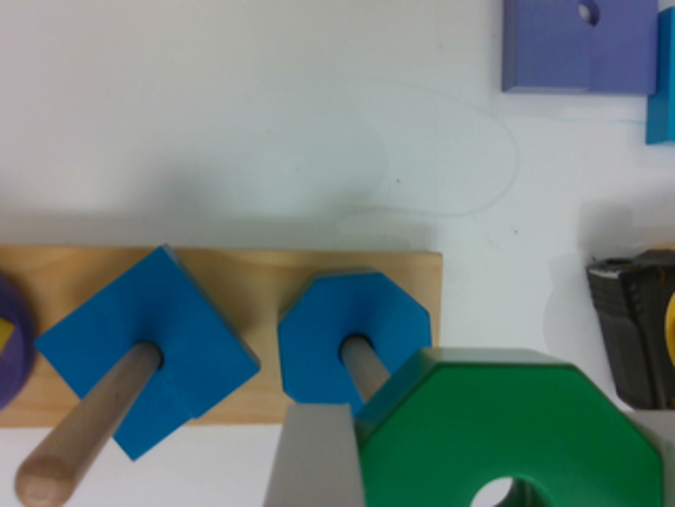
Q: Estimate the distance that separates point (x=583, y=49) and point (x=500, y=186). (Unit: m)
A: Straight line: 0.078 m.
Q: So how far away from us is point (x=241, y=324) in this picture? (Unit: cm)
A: About 31.6 cm from the camera.
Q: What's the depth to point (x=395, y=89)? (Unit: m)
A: The depth is 0.334 m.
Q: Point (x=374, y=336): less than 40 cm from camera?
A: Yep
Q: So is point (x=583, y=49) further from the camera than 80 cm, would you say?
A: Nope
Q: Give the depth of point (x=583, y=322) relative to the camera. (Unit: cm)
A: The depth is 35.1 cm.
